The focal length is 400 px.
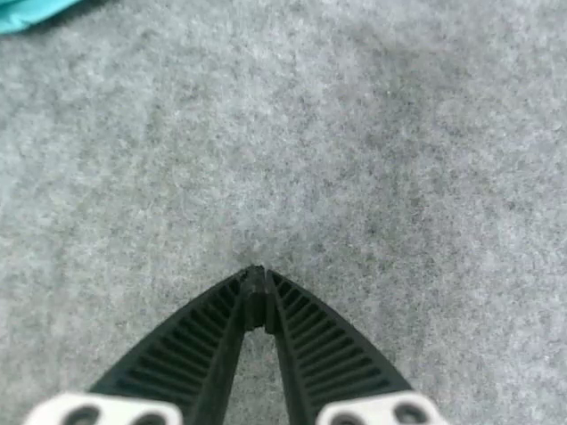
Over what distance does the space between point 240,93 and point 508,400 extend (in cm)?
14.9

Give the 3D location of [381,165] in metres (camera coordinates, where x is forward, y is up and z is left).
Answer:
(0.144, 0.017, -0.035)

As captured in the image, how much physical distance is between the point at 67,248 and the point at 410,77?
131mm

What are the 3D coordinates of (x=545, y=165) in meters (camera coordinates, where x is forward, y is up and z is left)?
(0.155, 0.018, -0.102)

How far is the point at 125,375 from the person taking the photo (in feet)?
0.261

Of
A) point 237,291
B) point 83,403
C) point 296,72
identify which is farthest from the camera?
point 296,72

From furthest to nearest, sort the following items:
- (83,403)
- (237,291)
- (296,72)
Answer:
(296,72) → (237,291) → (83,403)

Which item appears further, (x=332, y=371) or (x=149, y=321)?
(x=149, y=321)

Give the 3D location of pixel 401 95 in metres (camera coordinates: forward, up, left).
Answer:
(0.147, 0.043, -0.043)

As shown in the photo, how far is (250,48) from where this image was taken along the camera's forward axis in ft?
0.453

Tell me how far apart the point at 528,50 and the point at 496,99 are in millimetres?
25

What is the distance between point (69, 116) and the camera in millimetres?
128

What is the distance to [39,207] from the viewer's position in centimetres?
12.6

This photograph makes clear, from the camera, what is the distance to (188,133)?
0.439 ft

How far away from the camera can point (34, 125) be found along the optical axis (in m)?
0.126

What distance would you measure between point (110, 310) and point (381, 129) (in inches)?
4.32

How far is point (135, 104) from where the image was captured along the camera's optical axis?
13.1cm

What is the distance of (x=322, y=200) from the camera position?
0.140 metres

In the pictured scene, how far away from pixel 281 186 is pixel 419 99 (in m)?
0.061

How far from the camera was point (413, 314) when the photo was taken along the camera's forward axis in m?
0.145

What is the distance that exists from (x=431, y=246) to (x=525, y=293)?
0.139 ft

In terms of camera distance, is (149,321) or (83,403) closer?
(83,403)

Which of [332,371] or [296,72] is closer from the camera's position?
[332,371]
